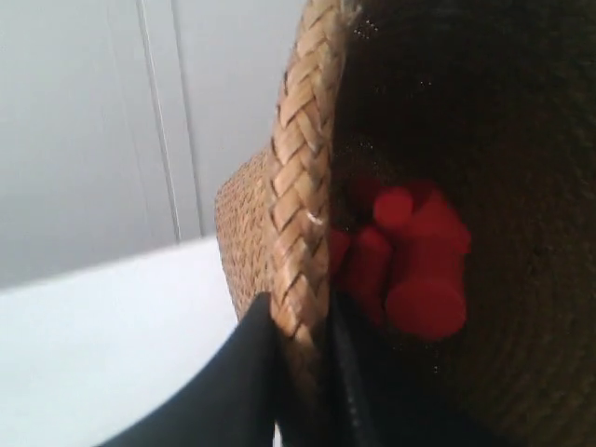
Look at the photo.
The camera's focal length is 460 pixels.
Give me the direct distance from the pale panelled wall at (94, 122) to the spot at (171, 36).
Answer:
20.4 centimetres
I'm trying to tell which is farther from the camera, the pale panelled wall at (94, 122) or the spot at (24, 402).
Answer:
the pale panelled wall at (94, 122)
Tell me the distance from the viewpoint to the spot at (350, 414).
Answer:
7.2 centimetres
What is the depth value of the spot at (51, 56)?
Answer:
75.6 centimetres
